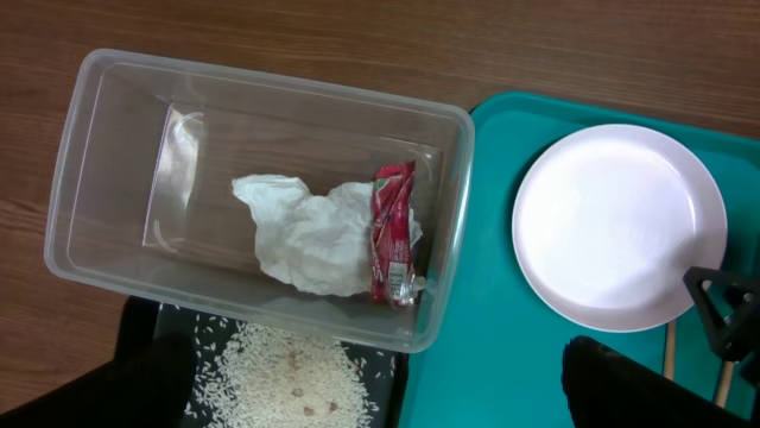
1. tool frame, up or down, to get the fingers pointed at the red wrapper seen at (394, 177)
down
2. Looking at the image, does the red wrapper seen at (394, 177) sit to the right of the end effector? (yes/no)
yes
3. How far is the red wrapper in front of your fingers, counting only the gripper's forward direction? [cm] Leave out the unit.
26.9
